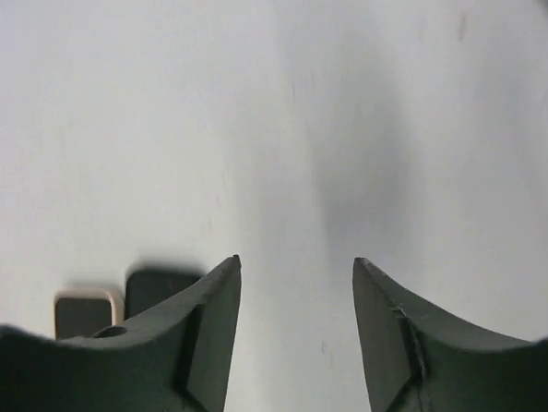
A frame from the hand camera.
The distance separating the case at 86,313 from the fingertips is 25 cm.
